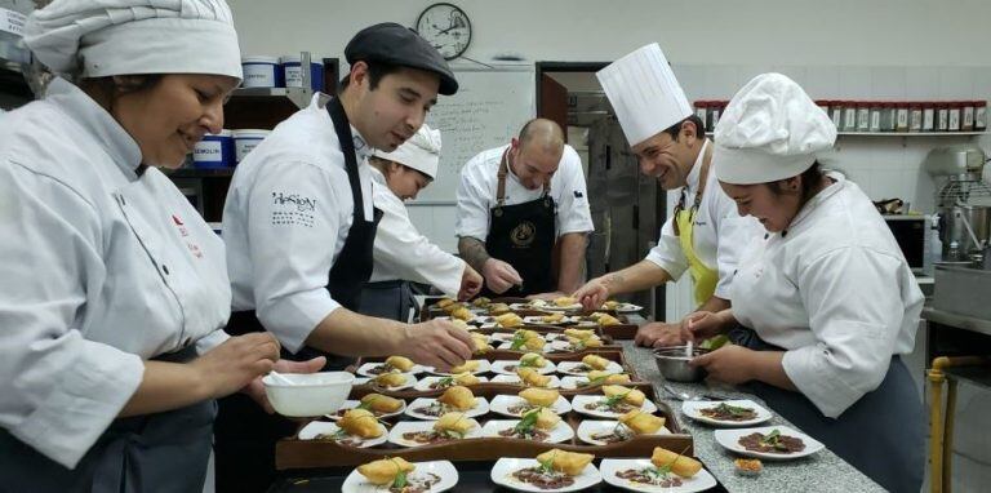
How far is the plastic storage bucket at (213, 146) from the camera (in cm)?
364.5
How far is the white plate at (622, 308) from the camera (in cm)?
313.1
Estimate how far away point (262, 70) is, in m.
3.70
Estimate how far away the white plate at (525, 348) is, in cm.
230.5
